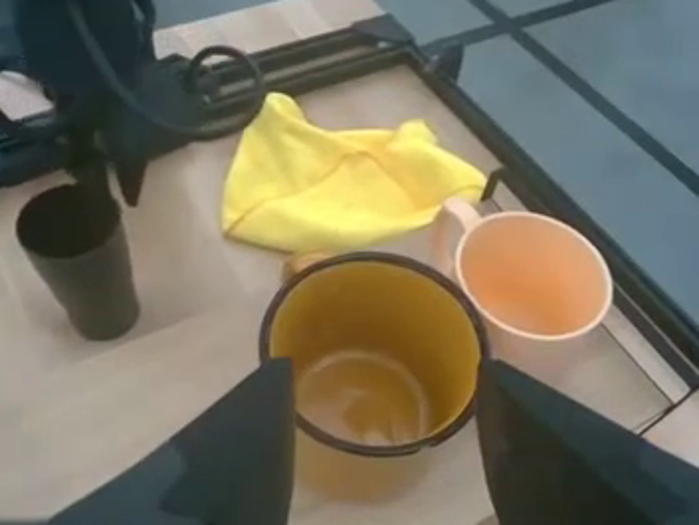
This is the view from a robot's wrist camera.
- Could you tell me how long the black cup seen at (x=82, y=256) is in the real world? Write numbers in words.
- fourteen centimetres
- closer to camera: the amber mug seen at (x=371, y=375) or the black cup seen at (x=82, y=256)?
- the amber mug
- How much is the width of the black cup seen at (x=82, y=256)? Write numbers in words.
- seven centimetres
